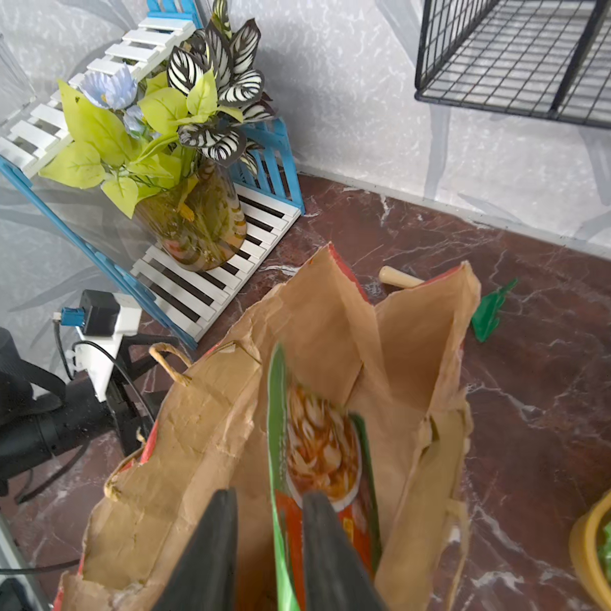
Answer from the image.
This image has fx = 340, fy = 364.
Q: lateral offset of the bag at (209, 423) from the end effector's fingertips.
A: My estimate is 1.7 in left.
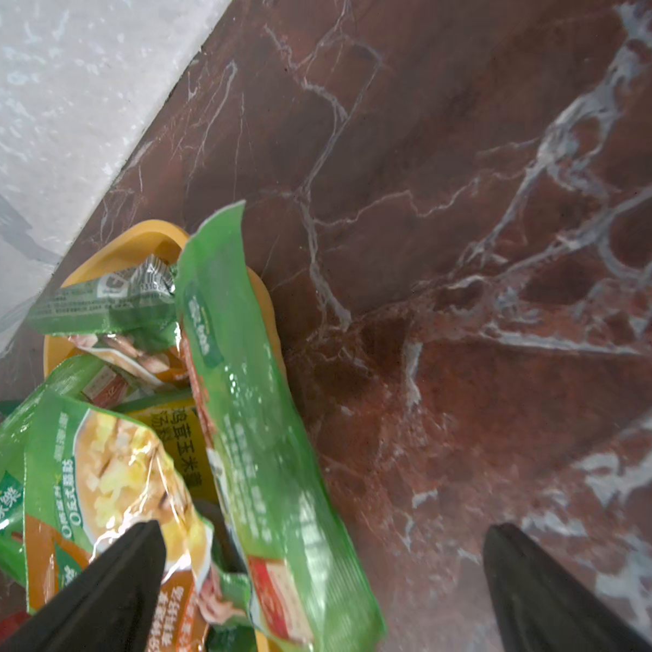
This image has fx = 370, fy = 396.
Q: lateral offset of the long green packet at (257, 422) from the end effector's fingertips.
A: My estimate is 0.7 in left.
